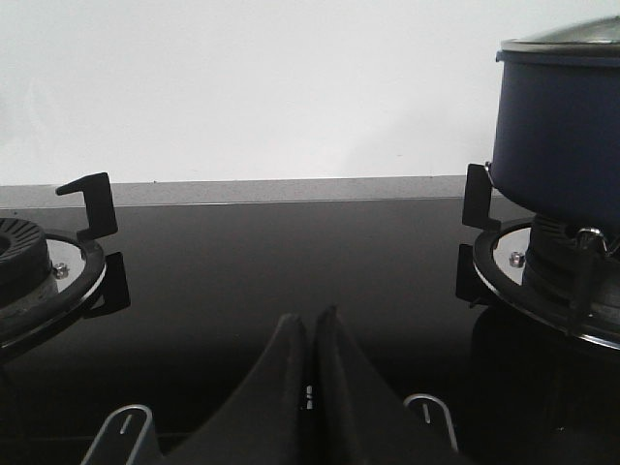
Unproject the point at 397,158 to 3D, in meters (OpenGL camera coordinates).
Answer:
(0.102, 0.064, -0.561)

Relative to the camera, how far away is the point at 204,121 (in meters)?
0.538

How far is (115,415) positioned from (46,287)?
179 mm

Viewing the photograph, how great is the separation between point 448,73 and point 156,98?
1.055ft

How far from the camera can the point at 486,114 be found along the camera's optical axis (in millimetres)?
546

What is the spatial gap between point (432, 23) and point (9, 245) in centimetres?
44.1

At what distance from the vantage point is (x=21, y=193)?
1.750 feet

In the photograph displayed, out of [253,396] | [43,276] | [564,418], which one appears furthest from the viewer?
[43,276]

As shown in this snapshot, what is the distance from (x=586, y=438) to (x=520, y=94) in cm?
17.3

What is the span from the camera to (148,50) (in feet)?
1.671

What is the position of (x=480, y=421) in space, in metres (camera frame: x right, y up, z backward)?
(0.075, -0.092, -0.213)

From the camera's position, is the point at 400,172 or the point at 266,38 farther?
the point at 400,172

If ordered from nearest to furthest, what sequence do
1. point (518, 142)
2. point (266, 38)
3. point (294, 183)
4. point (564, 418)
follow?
point (564, 418) → point (518, 142) → point (266, 38) → point (294, 183)

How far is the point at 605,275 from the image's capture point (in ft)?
0.848

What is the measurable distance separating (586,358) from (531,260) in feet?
0.254

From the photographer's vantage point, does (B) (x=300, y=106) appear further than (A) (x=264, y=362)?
Yes

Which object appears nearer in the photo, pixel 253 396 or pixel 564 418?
pixel 253 396

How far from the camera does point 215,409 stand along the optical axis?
8.76 inches

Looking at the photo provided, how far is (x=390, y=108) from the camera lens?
0.541 meters

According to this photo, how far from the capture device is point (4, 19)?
0.493m

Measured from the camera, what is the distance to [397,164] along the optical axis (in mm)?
563

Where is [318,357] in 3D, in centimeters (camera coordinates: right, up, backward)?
(0.1, -2.8, -9.3)

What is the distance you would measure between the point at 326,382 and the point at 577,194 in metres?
0.218
